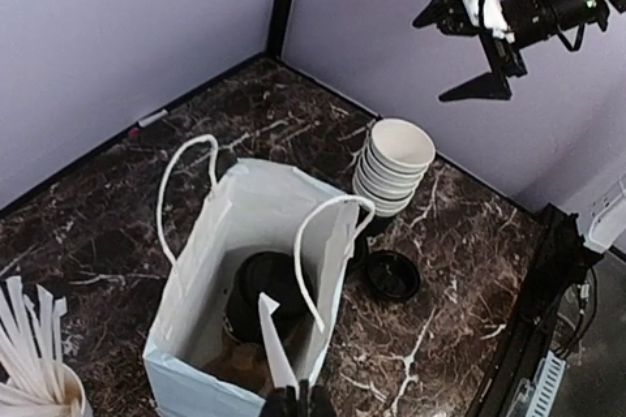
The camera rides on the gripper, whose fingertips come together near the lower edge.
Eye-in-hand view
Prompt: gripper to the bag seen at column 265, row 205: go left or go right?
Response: Left

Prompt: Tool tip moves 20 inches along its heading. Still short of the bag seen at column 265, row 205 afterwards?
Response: Nope

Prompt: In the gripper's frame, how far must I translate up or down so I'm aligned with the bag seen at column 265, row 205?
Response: Down 5.2 inches

